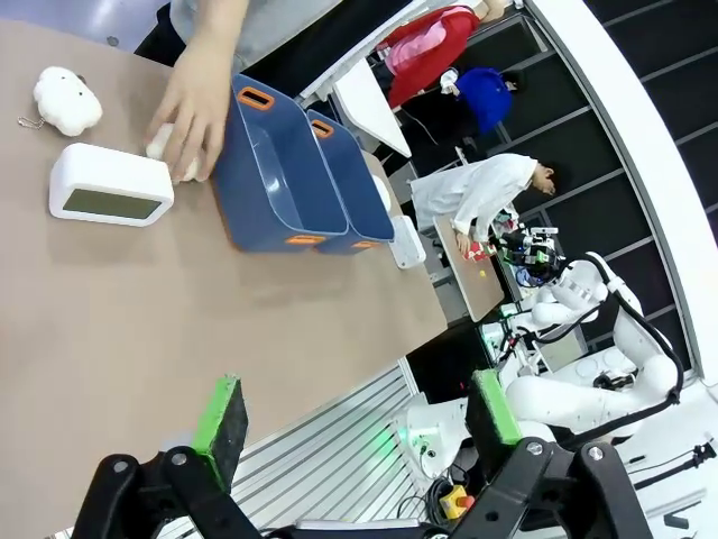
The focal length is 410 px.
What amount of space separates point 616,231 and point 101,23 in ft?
15.995

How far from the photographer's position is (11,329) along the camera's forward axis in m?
0.259

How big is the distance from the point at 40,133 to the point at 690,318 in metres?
5.027

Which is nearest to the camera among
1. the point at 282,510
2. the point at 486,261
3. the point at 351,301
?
the point at 282,510

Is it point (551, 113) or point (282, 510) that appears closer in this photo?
point (282, 510)

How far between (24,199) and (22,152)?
2.31 inches

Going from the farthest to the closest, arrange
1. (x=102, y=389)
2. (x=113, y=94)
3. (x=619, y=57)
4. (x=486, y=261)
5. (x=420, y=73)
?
(x=619, y=57) > (x=486, y=261) > (x=420, y=73) > (x=113, y=94) > (x=102, y=389)

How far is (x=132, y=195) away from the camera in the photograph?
1.182 feet

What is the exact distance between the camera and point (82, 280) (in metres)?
0.342

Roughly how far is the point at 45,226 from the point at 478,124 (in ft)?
10.319

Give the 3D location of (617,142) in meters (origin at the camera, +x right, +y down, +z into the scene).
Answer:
(2.830, -1.458, 3.652)

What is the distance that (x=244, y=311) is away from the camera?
20.78 inches

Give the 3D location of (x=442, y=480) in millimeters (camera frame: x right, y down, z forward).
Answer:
(240, 583, 1046)

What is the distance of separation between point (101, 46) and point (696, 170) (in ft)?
16.233

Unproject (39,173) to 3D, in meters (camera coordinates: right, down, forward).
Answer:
(-0.336, -0.108, 0.326)

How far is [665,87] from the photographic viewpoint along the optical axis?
10.571 ft

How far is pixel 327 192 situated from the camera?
692 mm

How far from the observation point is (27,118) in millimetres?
321

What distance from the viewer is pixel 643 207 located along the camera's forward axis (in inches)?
142.65

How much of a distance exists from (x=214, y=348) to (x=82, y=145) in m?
0.275

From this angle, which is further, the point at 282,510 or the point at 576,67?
the point at 576,67

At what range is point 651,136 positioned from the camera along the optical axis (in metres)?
3.413

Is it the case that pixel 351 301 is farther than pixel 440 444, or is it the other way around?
pixel 440 444
